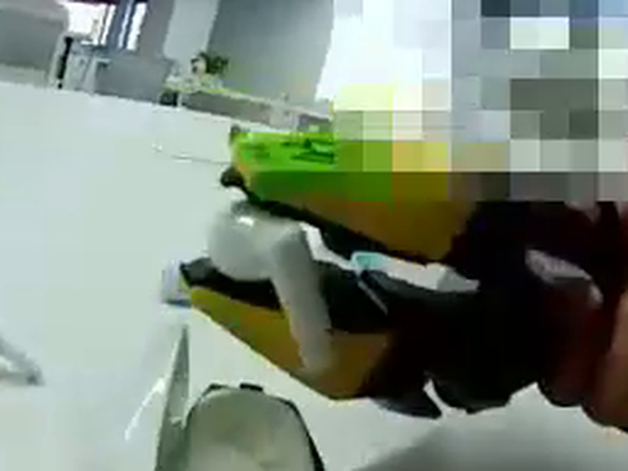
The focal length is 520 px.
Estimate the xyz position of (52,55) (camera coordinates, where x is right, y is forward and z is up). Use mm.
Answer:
(-1289, 2248, 925)

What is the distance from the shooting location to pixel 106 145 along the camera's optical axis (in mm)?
533

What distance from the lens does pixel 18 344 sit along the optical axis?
0.520 ft

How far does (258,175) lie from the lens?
82 millimetres

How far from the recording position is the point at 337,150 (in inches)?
3.52

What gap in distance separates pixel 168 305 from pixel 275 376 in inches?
2.54

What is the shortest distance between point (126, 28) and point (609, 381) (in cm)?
617.3

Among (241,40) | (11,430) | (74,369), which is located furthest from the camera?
(241,40)

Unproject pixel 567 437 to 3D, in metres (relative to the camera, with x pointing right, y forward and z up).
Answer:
(0.131, 0.223, -0.099)

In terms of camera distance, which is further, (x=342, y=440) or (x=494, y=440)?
(x=494, y=440)

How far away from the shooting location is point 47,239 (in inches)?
9.90

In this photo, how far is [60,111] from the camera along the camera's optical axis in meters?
0.681

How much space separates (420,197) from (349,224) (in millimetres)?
15

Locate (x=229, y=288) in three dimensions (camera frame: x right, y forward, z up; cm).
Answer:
(-1.5, 9.2, -1.0)

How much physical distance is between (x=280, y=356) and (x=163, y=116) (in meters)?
0.945

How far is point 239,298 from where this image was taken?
0.093 m

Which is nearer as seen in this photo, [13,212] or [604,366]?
[604,366]

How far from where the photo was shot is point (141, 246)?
0.289 metres

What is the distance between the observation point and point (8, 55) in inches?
83.55

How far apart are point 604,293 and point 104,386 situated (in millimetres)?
162

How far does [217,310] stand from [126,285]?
6.25 inches

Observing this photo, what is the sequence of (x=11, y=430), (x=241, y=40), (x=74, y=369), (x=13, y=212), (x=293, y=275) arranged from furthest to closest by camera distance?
(x=241, y=40) > (x=13, y=212) > (x=74, y=369) > (x=11, y=430) > (x=293, y=275)
